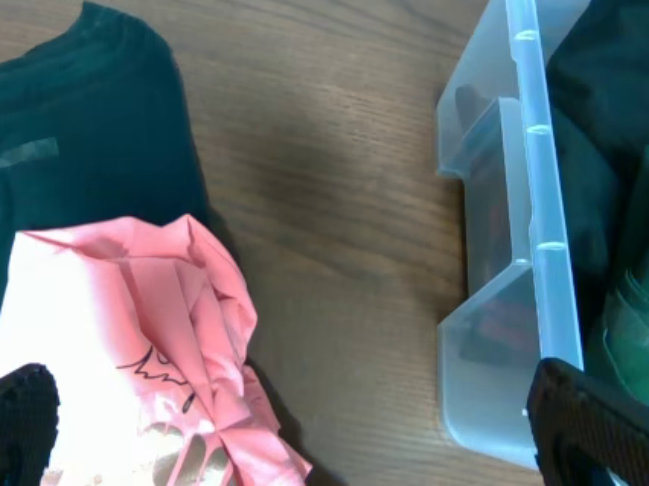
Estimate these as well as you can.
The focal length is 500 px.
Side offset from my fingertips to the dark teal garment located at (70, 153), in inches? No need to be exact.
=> Around 5 in left.
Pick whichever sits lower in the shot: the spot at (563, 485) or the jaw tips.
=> In the shot, the spot at (563, 485) appears lower than the jaw tips.
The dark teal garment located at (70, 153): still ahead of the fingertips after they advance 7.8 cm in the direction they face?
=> yes
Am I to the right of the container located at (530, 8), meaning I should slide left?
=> no
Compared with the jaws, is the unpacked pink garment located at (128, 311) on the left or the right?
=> Looks like left.
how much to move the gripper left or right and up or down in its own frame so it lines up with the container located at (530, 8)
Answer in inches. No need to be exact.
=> The gripper should go 4 in right and 2 in up.
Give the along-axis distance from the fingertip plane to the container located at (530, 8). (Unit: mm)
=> 167 mm along the approach axis.
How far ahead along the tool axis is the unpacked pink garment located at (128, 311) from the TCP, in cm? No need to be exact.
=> Roughly 10 cm.
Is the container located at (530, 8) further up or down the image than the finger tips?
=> The container located at (530, 8) is further up in the image.
